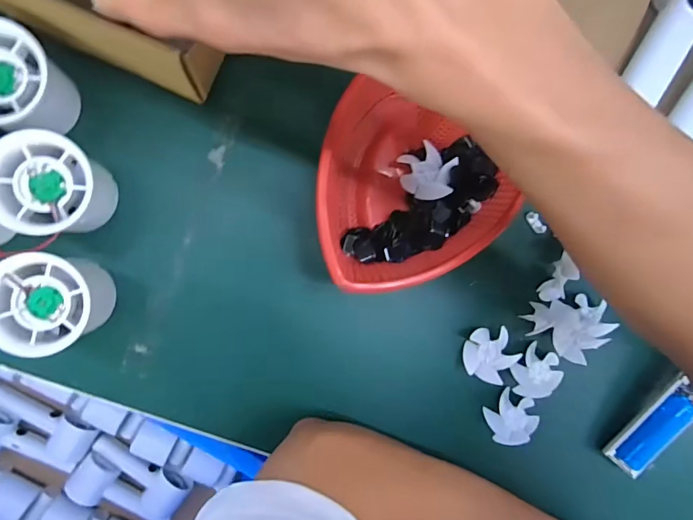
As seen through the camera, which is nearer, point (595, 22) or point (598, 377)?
point (595, 22)

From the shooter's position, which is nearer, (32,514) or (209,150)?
(209,150)

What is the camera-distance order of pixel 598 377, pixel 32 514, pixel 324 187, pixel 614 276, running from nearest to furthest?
pixel 614 276, pixel 324 187, pixel 598 377, pixel 32 514

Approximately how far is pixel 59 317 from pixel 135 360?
2.45 inches

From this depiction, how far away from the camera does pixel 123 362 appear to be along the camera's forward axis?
0.30m

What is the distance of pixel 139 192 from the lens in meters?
0.30

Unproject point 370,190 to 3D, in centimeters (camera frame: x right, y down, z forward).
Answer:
(1.8, -5.1, 31.8)

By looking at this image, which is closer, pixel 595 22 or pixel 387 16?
pixel 387 16

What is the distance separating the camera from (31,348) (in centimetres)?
24.7

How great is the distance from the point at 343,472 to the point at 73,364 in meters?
0.19

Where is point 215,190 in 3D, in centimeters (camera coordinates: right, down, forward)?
(-9.2, -4.9, 30.6)

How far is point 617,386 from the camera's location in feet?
1.20

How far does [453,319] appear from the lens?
1.128ft

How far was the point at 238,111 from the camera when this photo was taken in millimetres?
305

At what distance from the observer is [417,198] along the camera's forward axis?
306 mm

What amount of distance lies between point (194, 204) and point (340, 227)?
0.10m

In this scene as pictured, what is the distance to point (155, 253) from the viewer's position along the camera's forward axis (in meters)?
0.30

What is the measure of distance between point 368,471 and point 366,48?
23.4 centimetres

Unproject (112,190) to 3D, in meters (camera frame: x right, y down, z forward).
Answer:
(-0.159, -0.047, 0.295)

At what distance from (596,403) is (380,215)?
0.831 ft

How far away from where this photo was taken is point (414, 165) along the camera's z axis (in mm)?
311

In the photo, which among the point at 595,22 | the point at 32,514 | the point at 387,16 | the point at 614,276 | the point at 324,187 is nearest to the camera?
the point at 387,16
